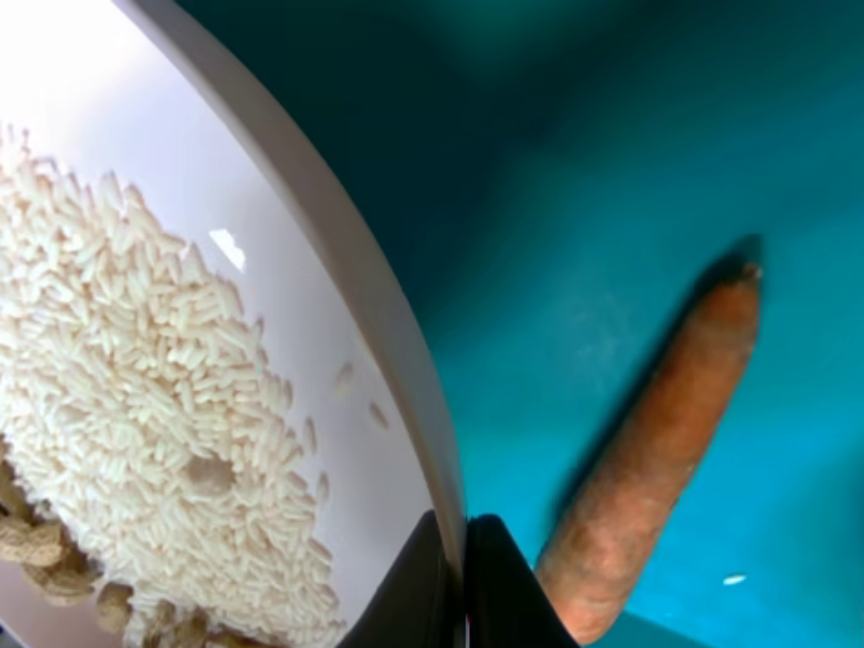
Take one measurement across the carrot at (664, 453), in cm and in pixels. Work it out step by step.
Physical size ≈ 2.1 cm
Edges: (619, 429), (693, 468)
Size in the image = √((693 - 619)² + (468 - 429)²) = 84 px
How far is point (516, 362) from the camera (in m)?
0.157
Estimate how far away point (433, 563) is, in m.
0.074
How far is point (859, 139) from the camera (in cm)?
10.4
